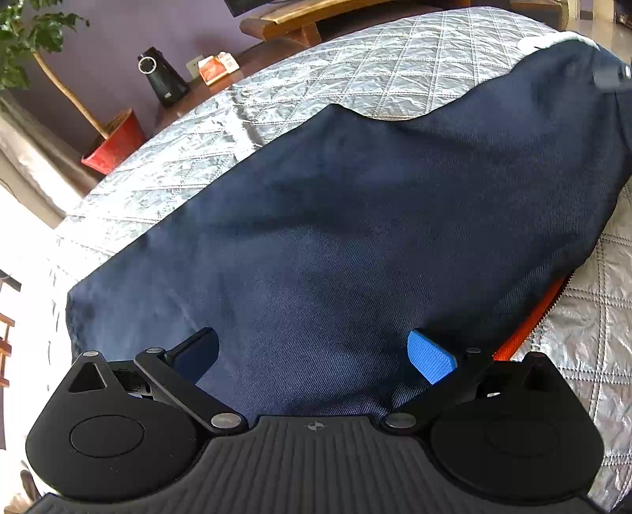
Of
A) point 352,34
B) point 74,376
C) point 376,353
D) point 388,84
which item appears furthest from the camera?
point 352,34

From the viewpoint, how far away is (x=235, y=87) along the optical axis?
0.392 m

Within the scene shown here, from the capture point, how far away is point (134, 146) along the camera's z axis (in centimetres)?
78.2

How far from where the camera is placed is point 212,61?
30.71 inches

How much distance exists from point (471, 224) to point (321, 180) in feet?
0.365

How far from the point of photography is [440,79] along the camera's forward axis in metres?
0.248

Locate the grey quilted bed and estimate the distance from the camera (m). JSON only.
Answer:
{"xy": [356, 71], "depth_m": 0.302}

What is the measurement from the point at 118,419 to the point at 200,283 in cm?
16.0

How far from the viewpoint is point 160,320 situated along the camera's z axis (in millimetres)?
204

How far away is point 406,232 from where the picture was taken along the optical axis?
0.540 ft

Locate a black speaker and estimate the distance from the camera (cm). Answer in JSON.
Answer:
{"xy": [162, 75], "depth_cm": 77.6}

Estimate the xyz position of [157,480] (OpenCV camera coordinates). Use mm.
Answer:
(-28, 38, 36)

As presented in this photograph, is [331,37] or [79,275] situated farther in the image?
[331,37]

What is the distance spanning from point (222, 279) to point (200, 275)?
0.024 m

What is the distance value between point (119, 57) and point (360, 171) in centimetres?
125.0

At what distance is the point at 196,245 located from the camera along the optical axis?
22.7cm

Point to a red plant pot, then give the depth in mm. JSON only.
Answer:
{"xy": [115, 142], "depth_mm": 717}

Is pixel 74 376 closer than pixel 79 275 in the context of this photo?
Yes

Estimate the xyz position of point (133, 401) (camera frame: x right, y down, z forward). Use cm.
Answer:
(-4.7, 3.5, 6.0)

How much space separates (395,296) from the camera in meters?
0.150
